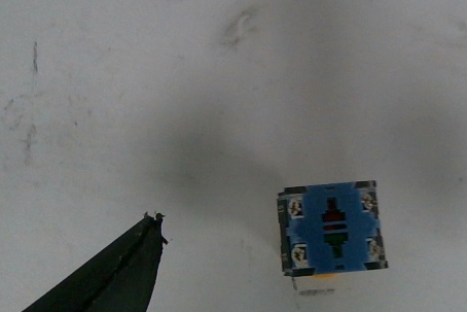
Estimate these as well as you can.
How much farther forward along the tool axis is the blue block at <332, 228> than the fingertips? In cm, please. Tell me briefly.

Something like 2.4 cm.

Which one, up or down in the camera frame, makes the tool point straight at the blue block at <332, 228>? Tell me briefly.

Move down in the image.

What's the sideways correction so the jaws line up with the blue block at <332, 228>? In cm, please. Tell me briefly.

Approximately 0.6 cm to the right.

